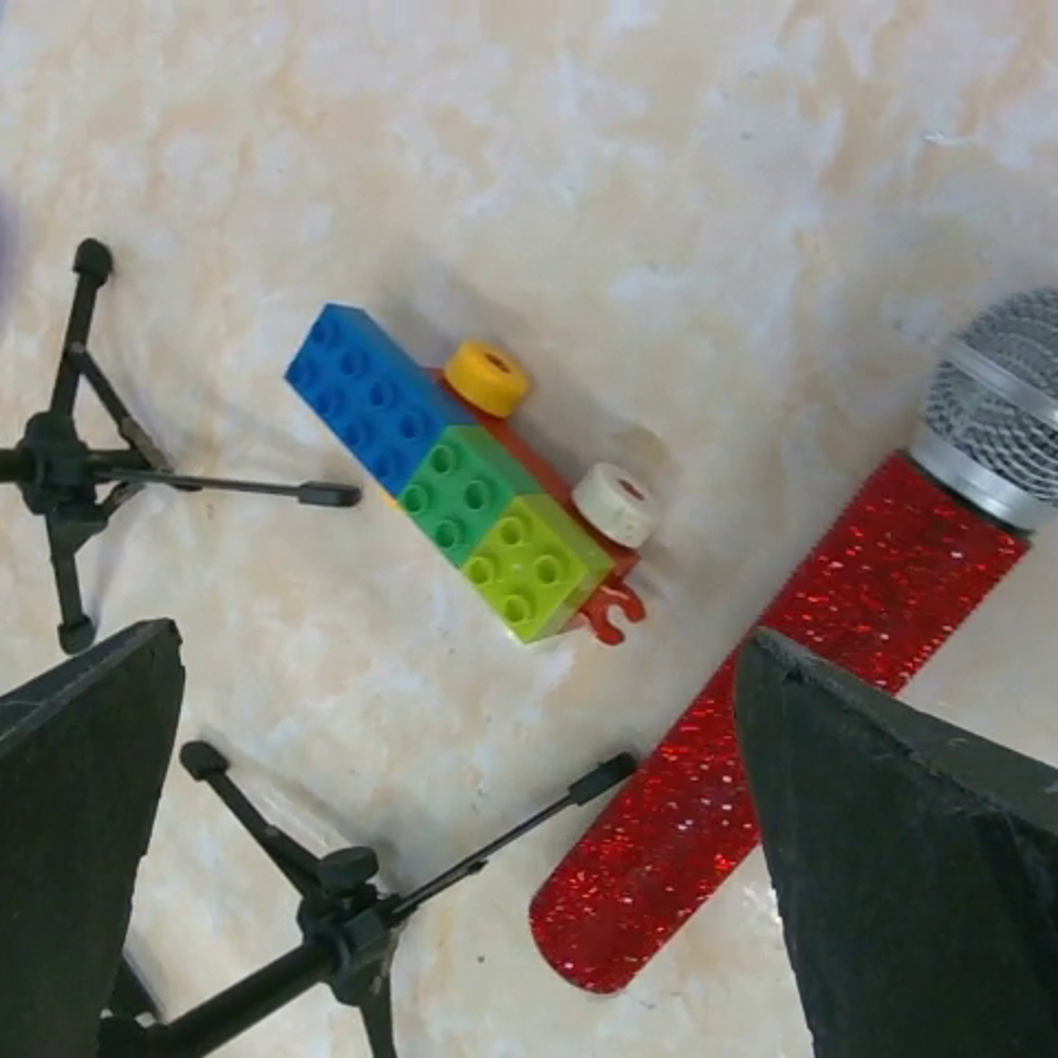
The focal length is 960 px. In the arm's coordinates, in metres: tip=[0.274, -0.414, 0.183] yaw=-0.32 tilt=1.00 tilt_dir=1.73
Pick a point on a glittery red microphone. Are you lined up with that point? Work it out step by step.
Glittery red microphone: at (1052, 402)
Spot straight below the gripper: (774, 585)
Error right in the image ~ 0.074 m
Error up in the image ~ 0.046 m
Image right, in the arm's axes = (cos(yaw), sin(yaw)) = (cos(-0.32), sin(-0.32)) = (0.949, -0.315)
Image up, in the arm's axes = (-sin(yaw), cos(yaw)) = (0.315, 0.949)
Move = error right * image right + error up * image up = 0.074 * (0.949, -0.315) + 0.046 * (0.315, 0.949) = (0.085, 0.020) m
Target = tip + move = (0.274, -0.414) + (0.085, 0.020) = (0.359, -0.394) m
Length of the move = sqrt(0.085**2 + 0.020**2) = 0.087 m
Lined up (within 0.02 m)? 0.087 >= 0.02, so no
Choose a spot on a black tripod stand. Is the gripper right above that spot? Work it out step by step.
Black tripod stand: at (351, 915)
Spot straight below the gripper: (774, 585)
Error right in the image ~ -0.137 m
Error up in the image ~ -0.122 m
Image right, in the arm's axes = (cos(yaw), sin(yaw)) = (cos(-0.32), sin(-0.32)) = (0.949, -0.315)
Image up, in the arm's axes = (-sin(yaw), cos(yaw)) = (0.315, 0.949)
Move = error right * image right + error up * image up = -0.137 * (0.949, -0.315) + (-0.122) * (0.315, 0.949) = (-0.168, -0.073) m
Target = tip + move = (0.274, -0.414) + (-0.168, -0.073) = (0.106, -0.487) m
Length of the move = sqrt((-0.168)**2 + (-0.073)**2) = 0.183 m
Lined up (within 0.02 m)? 0.183 >= 0.02, so no
